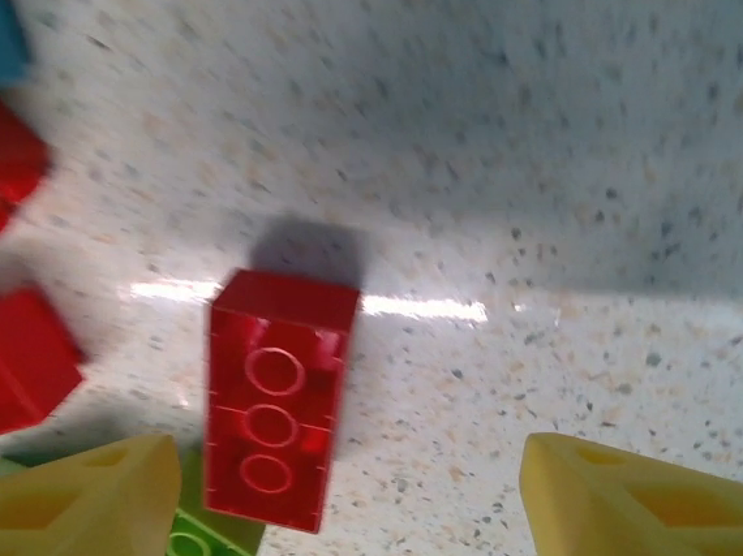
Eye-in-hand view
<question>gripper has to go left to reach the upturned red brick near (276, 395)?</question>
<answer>Yes.</answer>
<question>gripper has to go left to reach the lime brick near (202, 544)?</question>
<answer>Yes.</answer>
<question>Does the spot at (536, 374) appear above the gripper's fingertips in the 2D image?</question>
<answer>Yes.</answer>
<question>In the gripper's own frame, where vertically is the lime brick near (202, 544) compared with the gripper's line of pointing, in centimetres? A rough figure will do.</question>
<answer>Shift 6 centimetres down to line up.</answer>
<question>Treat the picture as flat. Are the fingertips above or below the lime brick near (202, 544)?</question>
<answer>In the picture, the fingertips are above the lime brick near (202, 544).</answer>
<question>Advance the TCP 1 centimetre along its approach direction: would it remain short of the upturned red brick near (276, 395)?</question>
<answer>Yes.</answer>
